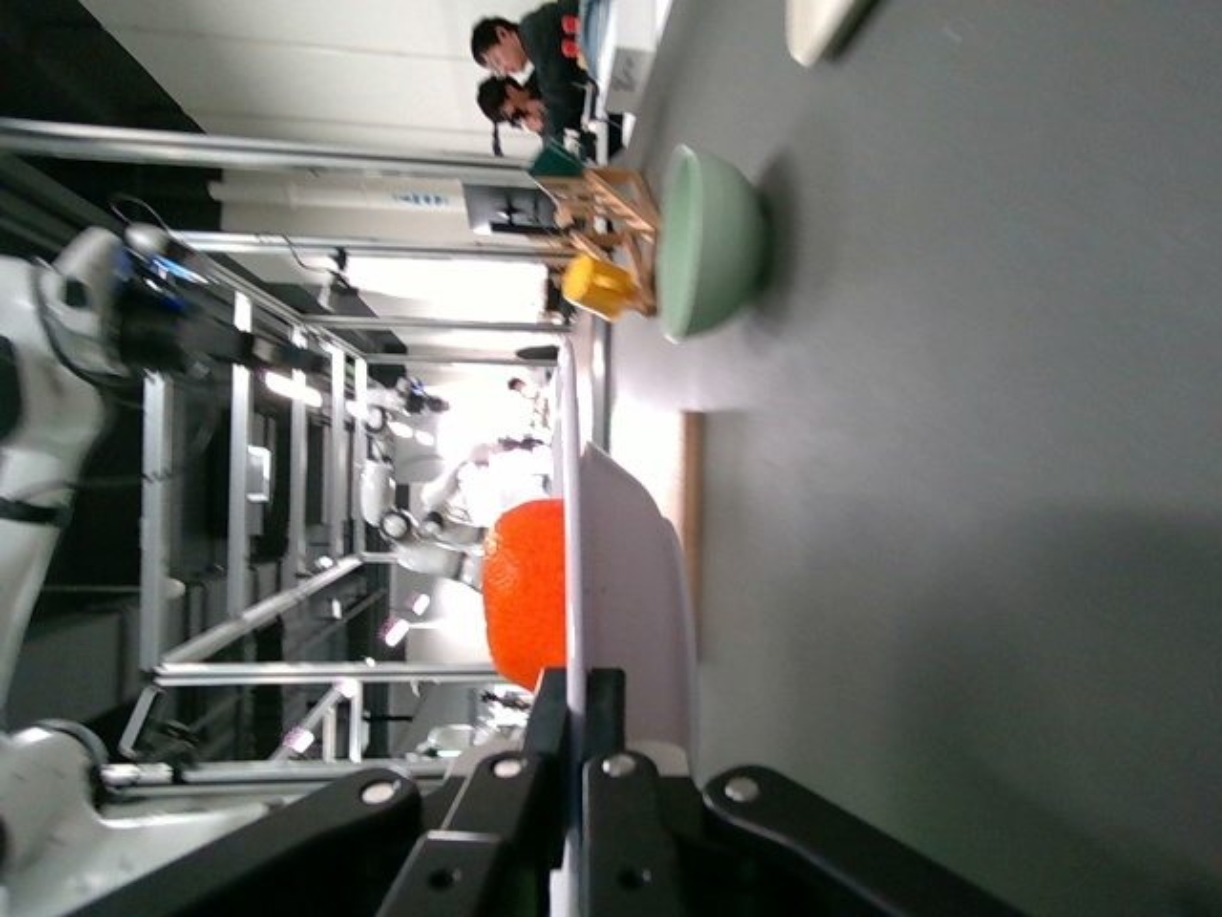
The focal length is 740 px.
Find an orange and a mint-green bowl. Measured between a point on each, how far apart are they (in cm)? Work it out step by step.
Orange: pixel (524, 549), depth: about 23.2 cm
Mint-green bowl: pixel (711, 243), depth: about 47.4 cm
Difference across the image: about 19.0 cm
Depth difference = 47.4 - 23.2 = 24.2 cm
Distance = sqrt(difference across the image^2 + depth difference^2) = sqrt(19.0^2 + 24.2^2) = 30.8 cm
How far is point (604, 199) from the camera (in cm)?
106.4
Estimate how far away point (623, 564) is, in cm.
19.0
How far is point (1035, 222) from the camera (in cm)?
23.1
